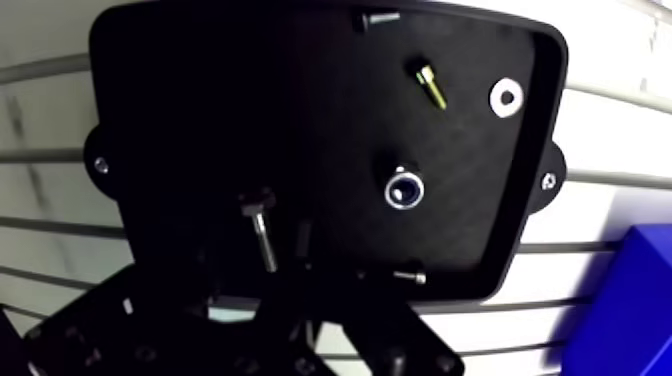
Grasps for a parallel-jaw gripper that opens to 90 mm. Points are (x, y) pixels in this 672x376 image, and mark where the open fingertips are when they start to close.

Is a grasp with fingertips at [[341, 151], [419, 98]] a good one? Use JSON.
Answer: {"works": false, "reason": "misses"}

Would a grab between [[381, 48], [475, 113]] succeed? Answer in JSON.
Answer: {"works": true}

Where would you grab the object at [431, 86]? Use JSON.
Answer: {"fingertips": [[368, 59], [482, 108]]}

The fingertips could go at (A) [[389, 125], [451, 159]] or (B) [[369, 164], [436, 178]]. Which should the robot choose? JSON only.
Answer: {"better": "B", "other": "misses"}

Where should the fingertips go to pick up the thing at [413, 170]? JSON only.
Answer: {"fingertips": [[359, 192], [444, 162]]}

